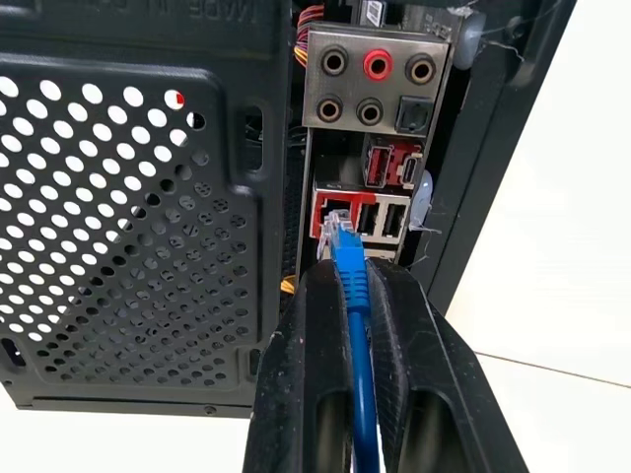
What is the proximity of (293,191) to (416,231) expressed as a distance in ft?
0.148

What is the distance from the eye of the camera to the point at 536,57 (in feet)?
0.332

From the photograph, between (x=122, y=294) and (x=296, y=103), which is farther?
(x=122, y=294)

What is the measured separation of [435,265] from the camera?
14.2 cm

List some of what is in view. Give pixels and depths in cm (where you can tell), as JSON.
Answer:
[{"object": "blue ethernet cable", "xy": [353, 285]}, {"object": "port", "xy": [339, 205], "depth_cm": 13.0}]

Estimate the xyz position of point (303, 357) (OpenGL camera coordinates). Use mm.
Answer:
(-1, -19, -62)

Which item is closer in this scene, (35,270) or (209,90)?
(209,90)

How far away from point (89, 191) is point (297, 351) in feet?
0.299

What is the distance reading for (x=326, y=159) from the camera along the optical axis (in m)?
0.131

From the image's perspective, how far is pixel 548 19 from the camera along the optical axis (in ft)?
0.314

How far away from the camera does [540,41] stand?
0.324 feet

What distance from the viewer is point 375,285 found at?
81 mm

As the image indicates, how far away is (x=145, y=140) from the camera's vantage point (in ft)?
0.360

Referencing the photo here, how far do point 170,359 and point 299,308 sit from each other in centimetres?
11.9

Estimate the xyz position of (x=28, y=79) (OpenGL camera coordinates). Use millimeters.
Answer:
(-72, 40, -98)

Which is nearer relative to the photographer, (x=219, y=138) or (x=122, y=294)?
(x=219, y=138)

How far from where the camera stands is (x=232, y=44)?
9.7 centimetres

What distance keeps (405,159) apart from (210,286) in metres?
0.082
